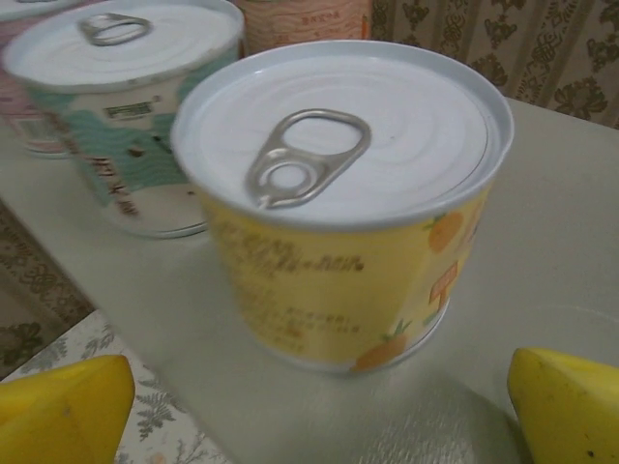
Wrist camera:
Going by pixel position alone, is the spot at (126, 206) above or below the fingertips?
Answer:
Above.
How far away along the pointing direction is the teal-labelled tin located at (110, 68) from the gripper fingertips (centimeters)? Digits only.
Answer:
5.0
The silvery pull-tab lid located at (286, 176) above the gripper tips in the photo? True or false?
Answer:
True.
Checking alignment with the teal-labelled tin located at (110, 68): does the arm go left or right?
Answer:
left
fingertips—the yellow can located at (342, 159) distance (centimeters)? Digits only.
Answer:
5.2
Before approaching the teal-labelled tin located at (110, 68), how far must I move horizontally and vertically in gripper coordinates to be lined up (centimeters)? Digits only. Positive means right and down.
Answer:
(-6.1, -6.7)
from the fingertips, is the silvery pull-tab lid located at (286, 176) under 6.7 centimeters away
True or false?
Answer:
True.
